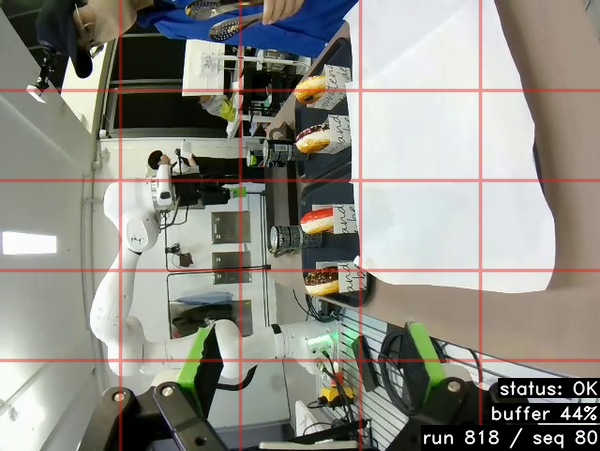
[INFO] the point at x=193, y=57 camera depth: 261 centimeters
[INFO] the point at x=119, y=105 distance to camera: 410 centimeters
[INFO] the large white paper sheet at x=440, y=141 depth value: 37 centimeters
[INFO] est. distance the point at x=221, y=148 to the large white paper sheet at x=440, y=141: 458 centimeters
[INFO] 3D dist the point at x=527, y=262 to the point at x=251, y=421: 516 centimeters
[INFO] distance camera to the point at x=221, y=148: 463 centimeters
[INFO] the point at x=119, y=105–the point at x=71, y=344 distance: 322 centimeters
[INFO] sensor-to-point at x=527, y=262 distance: 26 centimeters
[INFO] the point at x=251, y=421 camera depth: 449 centimeters
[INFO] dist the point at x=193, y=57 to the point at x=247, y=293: 323 centimeters
